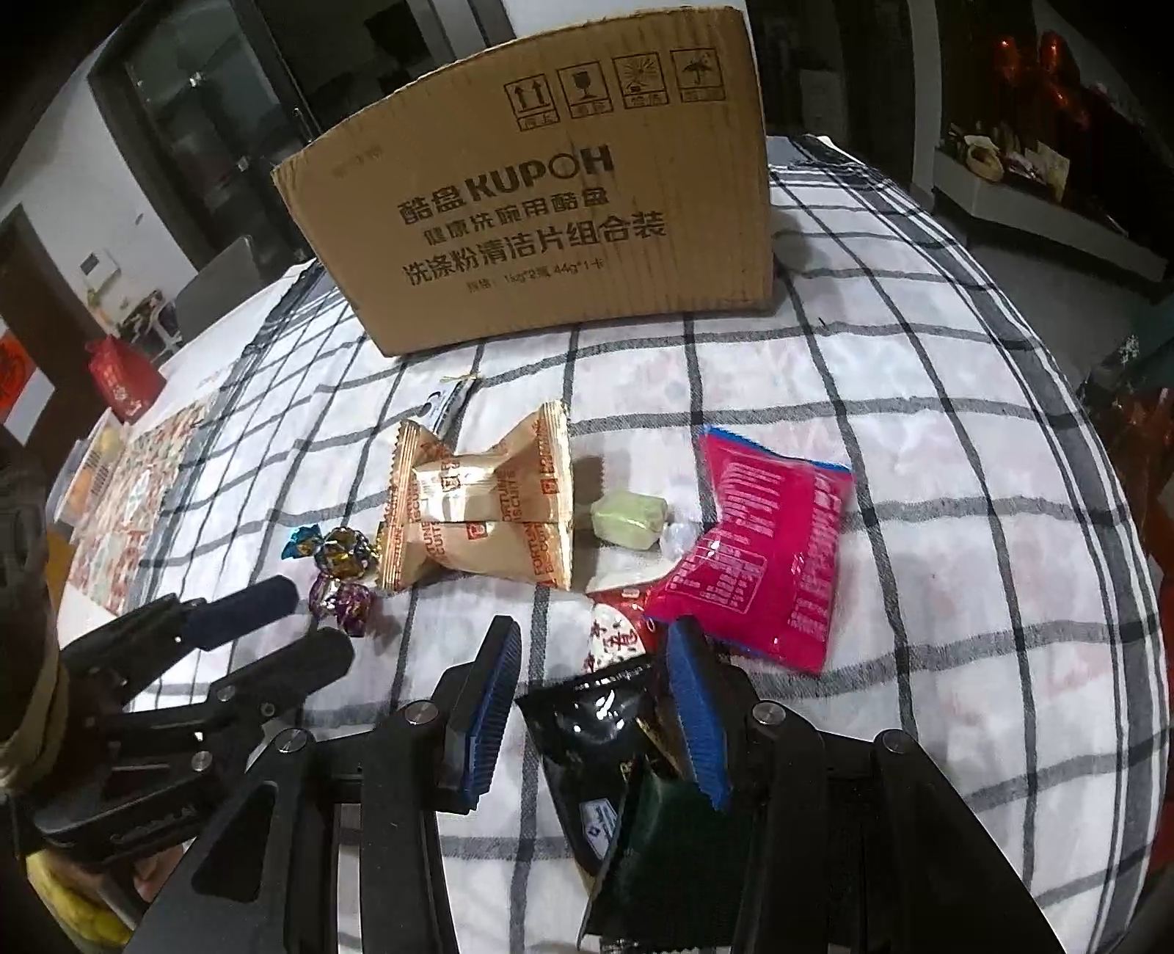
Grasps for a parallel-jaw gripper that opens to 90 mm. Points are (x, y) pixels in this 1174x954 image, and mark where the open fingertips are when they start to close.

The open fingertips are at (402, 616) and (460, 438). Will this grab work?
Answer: Yes

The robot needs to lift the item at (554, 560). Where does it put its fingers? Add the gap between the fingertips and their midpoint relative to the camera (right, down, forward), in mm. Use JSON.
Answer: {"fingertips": [[428, 609], [473, 434]], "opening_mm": 80, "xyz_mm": [-57, 3, 175]}

